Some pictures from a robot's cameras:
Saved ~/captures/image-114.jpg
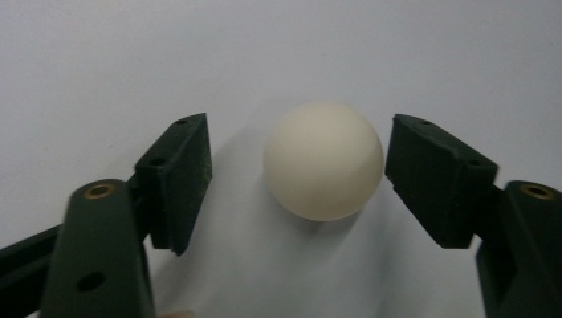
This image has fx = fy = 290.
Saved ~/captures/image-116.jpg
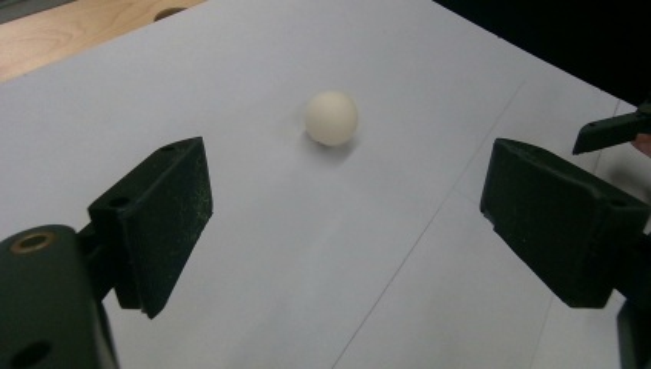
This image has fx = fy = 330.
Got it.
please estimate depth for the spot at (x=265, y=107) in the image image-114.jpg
Along the camera's viewing axis, the spot at (x=265, y=107) in the image image-114.jpg is 12.7 cm out.
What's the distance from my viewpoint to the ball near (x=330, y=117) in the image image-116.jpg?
Looking through the camera, the ball near (x=330, y=117) in the image image-116.jpg is about 23.1 cm away.
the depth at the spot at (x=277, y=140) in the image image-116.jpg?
The distance from the camera to the spot at (x=277, y=140) in the image image-116.jpg comes out to 25.4 cm.
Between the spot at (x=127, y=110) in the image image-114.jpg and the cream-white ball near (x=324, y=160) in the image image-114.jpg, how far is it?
The actual distance between the cream-white ball near (x=324, y=160) in the image image-114.jpg and the spot at (x=127, y=110) in the image image-114.jpg is close to 8.6 cm.
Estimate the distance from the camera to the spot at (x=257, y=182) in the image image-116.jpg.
The range from the camera to the spot at (x=257, y=182) in the image image-116.jpg is 23.1 cm.
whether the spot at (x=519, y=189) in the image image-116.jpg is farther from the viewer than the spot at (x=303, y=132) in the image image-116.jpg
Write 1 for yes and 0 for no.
0
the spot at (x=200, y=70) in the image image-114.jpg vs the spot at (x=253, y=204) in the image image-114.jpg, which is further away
Comparing how far the spot at (x=200, y=70) in the image image-114.jpg and the spot at (x=253, y=204) in the image image-114.jpg are from the camera, the farther is the spot at (x=200, y=70) in the image image-114.jpg.
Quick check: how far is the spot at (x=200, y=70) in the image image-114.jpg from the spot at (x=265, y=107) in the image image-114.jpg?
Taking depth into account, the spot at (x=200, y=70) in the image image-114.jpg and the spot at (x=265, y=107) in the image image-114.jpg are 3.5 cm apart.
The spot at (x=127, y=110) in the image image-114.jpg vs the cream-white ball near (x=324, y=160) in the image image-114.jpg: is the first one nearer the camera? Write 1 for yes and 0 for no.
0
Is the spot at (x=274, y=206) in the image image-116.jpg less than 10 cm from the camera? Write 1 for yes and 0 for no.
0
